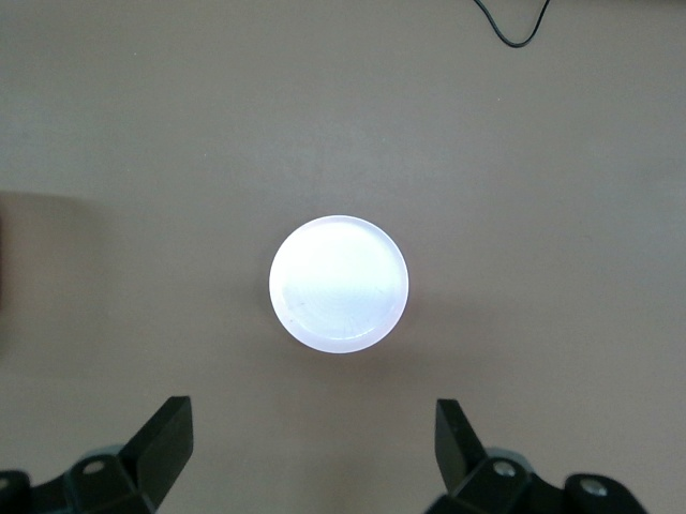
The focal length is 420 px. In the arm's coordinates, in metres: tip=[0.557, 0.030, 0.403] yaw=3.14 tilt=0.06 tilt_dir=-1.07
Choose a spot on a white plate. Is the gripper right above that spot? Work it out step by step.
White plate: at (339, 284)
Spot straight below the gripper: (344, 283)
Error right in the picture ≈ -0.006 m
Error up in the picture ≈ 0.000 m
Picture right, in the arm's axes = (cos(yaw), sin(yaw)) = (cos(3.14), sin(3.14)) = (-1.000, 0.002)
Picture up, in the arm's axes = (-sin(yaw), cos(yaw)) = (-0.002, -1.000)
Move = error right × picture right + error up × picture up = -0.006 × (-1.000, 0.002) + 0.000 × (-0.002, -1.000) = (0.006, 0.000) m
Goal = tip + move = (0.557, 0.030) + (0.006, 0.000) = (0.563, 0.030) m
Length of the move = √(0.006² + 0.000²) = 0.006 m
Lined up (within 0.02 m)? 0.006 < 0.02, so yes
